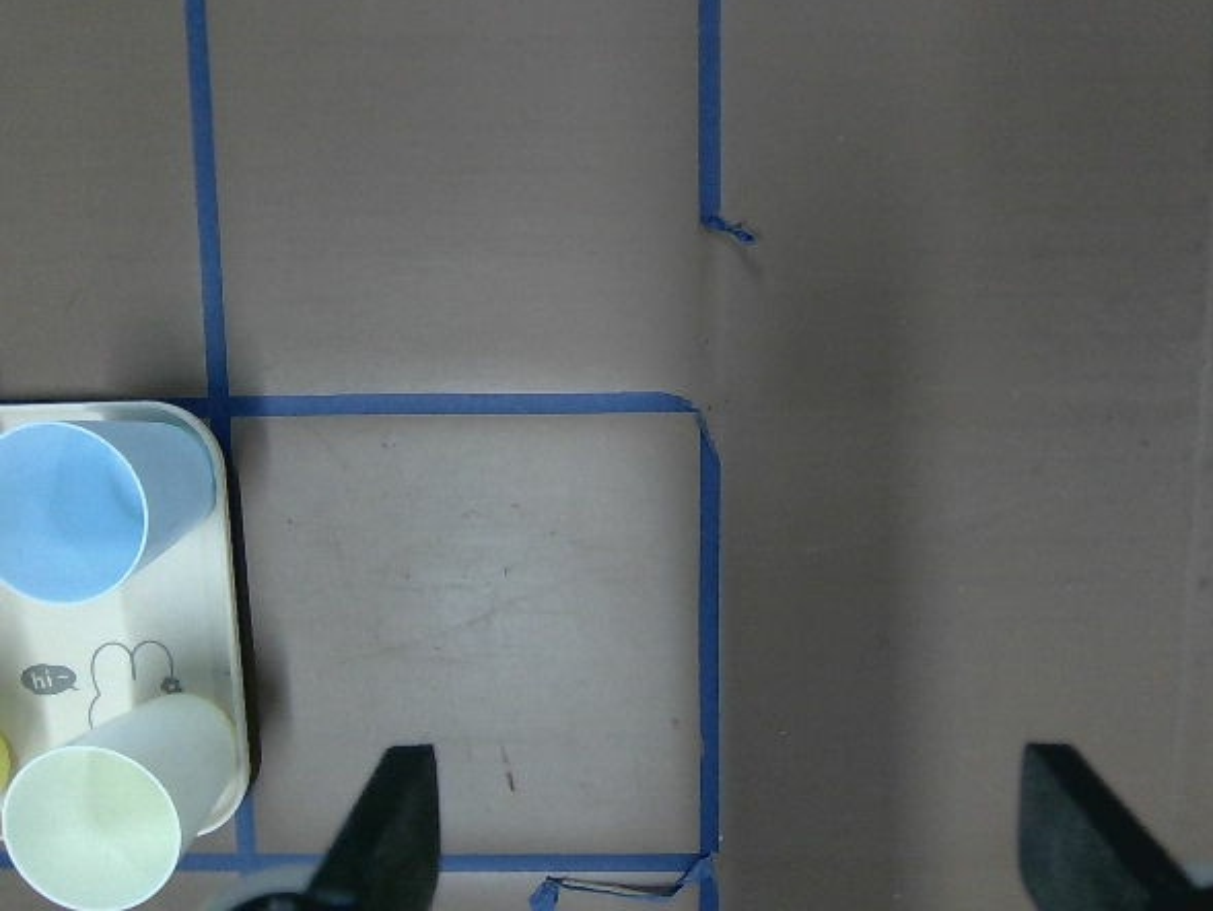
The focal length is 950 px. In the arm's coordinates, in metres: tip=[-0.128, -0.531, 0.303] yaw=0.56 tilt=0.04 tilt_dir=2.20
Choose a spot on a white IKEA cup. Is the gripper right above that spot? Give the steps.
White IKEA cup: at (108, 808)
Where the gripper would land: (696, 492)
Error right in the image: about -0.294 m
Error up in the image: about -0.152 m
Image right, in the arm's axes = (cos(yaw), sin(yaw)) = (cos(0.56), sin(0.56)) = (0.847, 0.531)
Image up, in the arm's axes = (-sin(yaw), cos(yaw)) = (-0.531, 0.847)
Move = error right * image right + error up * image up = -0.294 * (0.847, 0.531) + (-0.152) * (-0.531, 0.847) = (-0.168, -0.285) m
New position = tip + move = (-0.128, -0.531) + (-0.168, -0.285) = (-0.296, -0.816) m
Distance to move = sqrt((-0.168)^2 + (-0.285)^2) = 0.331 m
Lined up (within 0.02 m)? 0.331 >= 0.02, so no
